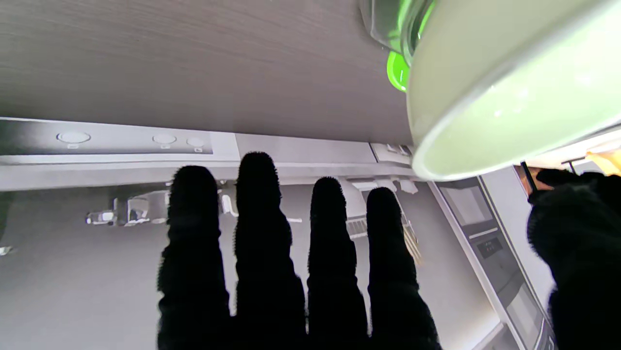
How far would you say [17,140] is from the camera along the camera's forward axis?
1.001 feet

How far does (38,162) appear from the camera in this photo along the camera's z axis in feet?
0.996

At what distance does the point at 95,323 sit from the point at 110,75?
25.4 centimetres

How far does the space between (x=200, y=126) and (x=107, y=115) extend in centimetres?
11.5

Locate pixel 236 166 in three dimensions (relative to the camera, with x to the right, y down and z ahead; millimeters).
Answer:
(-130, -11, 426)

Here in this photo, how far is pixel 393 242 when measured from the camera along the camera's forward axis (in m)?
0.114

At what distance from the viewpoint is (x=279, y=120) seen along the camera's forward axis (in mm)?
453

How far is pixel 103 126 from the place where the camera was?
357 mm

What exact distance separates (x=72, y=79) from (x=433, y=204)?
0.699 metres

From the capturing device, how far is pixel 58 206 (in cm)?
29.3

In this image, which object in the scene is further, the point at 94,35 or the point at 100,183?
the point at 100,183

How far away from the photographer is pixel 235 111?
1.297 ft

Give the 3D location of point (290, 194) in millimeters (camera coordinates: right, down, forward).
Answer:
(-44, 37, 451)

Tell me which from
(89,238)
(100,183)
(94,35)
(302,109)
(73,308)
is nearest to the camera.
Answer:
(94,35)

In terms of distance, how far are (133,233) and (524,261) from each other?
0.999m

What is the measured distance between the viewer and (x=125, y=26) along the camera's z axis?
230 millimetres

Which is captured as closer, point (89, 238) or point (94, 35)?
point (94, 35)

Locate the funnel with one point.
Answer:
[509, 88]
